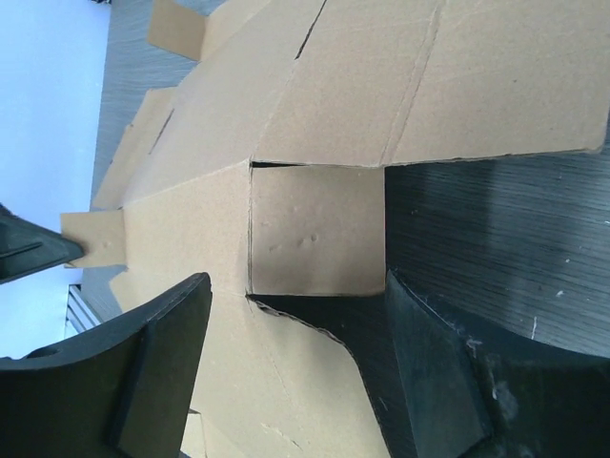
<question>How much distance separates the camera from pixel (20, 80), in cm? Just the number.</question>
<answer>61.8</answer>
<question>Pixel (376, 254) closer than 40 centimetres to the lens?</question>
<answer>Yep.</answer>
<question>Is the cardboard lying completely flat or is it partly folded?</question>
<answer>Partly folded</answer>
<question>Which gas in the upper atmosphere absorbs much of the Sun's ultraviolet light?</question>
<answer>Ozone</answer>
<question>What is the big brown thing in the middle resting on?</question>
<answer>The cardboard is resting on a dark grey floor with a wood-like grain.</answer>
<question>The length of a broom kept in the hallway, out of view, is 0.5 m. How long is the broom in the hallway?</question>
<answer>The broom in the hallway is 0.5 m long.</answer>
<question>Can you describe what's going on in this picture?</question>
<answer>A large piece of brown cardboard with folds, flaps and slots lies on a grey, wood-look surface near a pale wall. Two dark gripper fingers reach in from the bottom of the view, and another dark pointed tip is at the left edge by a small cardboard tab.</answer>
